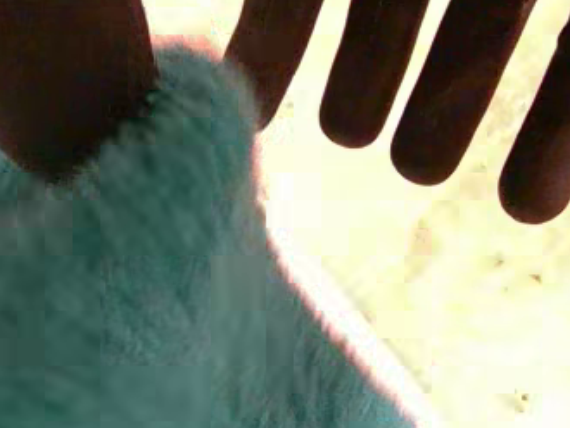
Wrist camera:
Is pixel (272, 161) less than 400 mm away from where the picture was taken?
No
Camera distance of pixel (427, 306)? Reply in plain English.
Roughly 714 mm.
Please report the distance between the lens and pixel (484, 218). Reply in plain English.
That's 688 mm.
